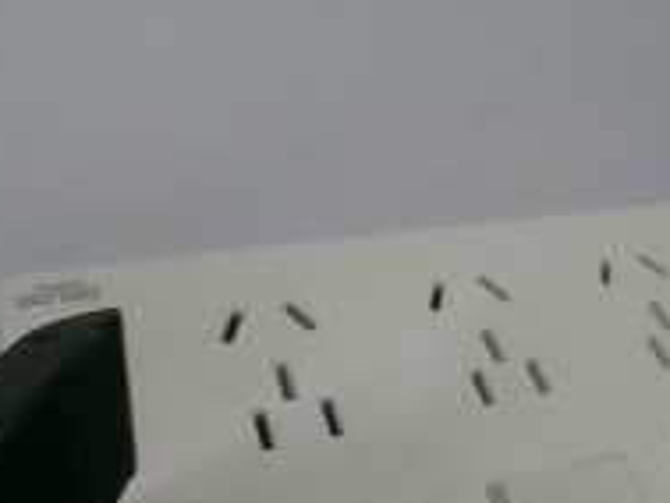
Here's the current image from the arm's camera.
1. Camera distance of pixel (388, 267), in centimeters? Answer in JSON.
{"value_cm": 16.5}
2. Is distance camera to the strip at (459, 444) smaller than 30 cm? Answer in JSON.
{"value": true}
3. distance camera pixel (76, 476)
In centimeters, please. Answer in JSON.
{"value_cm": 8.1}
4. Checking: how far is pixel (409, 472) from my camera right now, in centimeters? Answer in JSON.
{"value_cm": 13.3}
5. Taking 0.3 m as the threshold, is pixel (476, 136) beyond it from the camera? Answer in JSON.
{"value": false}
